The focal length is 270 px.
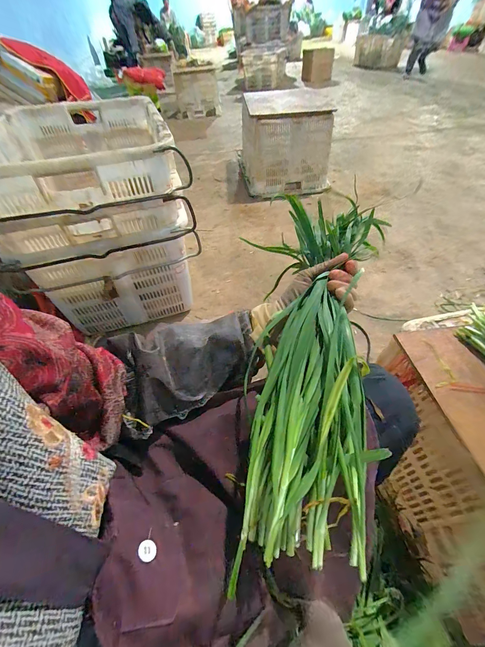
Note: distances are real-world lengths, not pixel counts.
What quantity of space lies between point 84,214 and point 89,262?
0.142 meters

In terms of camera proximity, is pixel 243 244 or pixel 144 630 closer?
pixel 144 630

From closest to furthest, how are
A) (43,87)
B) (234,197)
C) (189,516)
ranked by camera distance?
(189,516) → (234,197) → (43,87)

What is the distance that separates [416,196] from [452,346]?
142.2 cm

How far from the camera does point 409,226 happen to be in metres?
1.289

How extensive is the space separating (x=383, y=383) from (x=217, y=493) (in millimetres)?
227

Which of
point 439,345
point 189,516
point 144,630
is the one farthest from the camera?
point 439,345

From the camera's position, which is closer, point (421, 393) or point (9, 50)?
point (421, 393)

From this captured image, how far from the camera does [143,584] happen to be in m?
0.210

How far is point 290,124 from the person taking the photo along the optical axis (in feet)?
4.465

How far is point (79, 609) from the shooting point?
0.452 ft

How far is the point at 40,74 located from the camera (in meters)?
1.671

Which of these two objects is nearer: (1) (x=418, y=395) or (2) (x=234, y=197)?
(1) (x=418, y=395)

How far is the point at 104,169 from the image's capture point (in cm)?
56.3

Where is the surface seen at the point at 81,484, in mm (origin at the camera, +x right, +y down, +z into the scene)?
(-88, 88, 149)

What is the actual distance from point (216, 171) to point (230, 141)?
0.605 m

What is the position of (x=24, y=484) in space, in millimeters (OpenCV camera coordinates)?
(-104, 77, 130)

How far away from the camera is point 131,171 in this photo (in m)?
0.588

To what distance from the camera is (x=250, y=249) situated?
4.035 ft

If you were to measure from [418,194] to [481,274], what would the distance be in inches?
27.22

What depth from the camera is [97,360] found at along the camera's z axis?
268 millimetres

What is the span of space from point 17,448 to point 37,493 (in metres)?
0.024

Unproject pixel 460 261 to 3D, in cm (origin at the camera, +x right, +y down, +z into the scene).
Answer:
(88.7, -25.1, 110.6)
